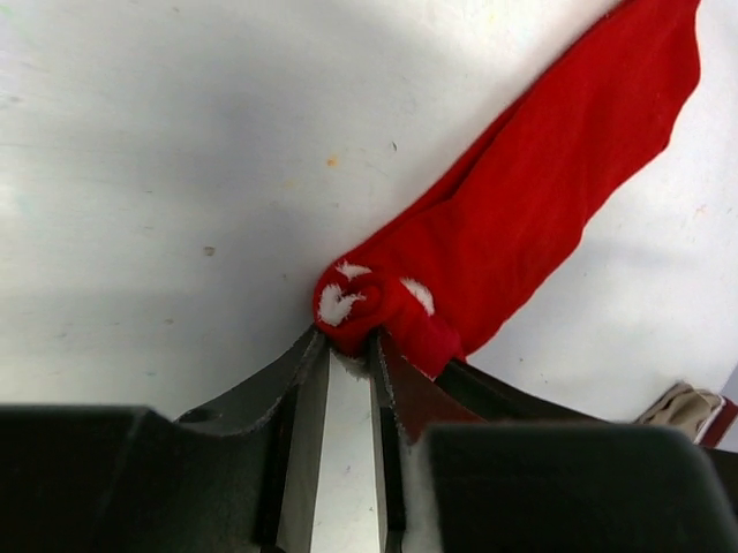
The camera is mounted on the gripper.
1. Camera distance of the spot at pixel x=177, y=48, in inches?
Roughly 4.0 in.
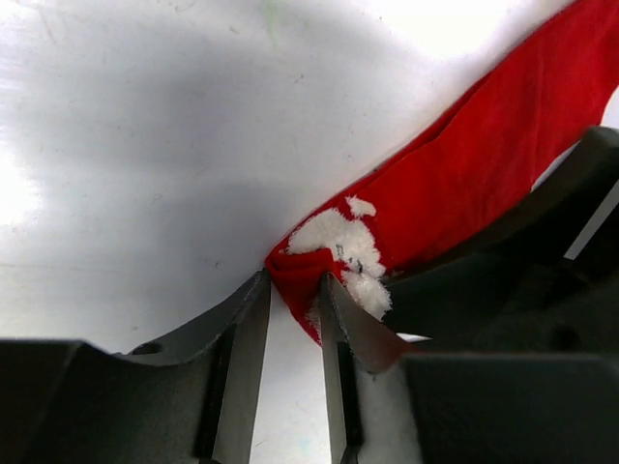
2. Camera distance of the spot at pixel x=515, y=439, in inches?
Roughly 1.2 in.
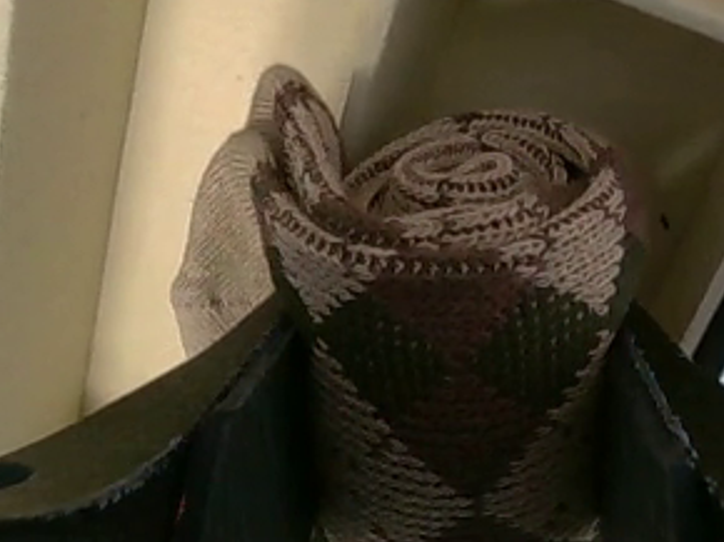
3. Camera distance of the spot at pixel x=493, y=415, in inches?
Roughly 4.5 in.
